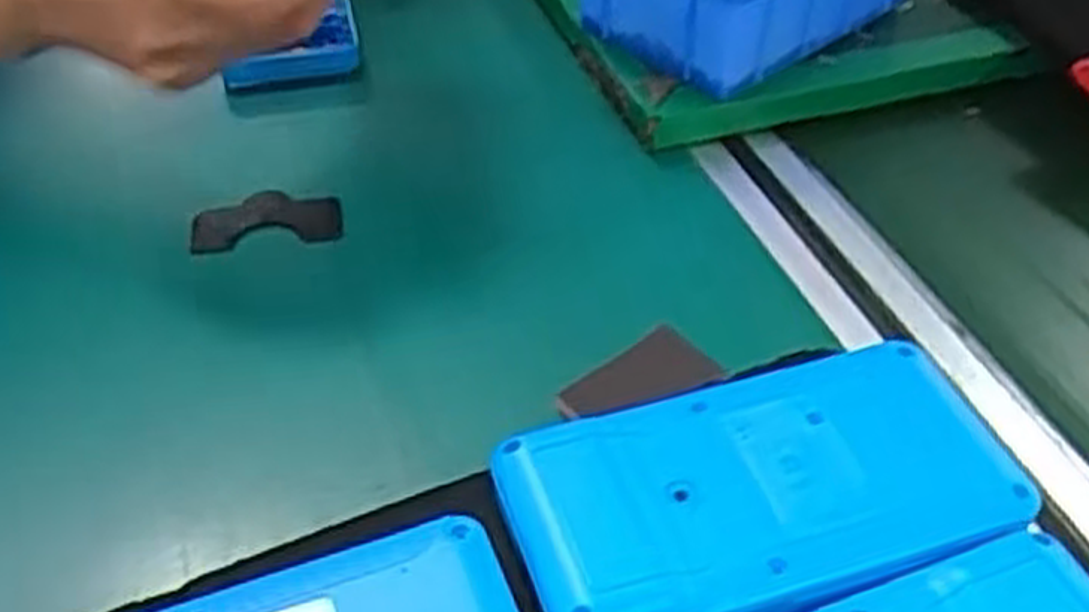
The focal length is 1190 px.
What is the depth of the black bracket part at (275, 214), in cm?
45.7
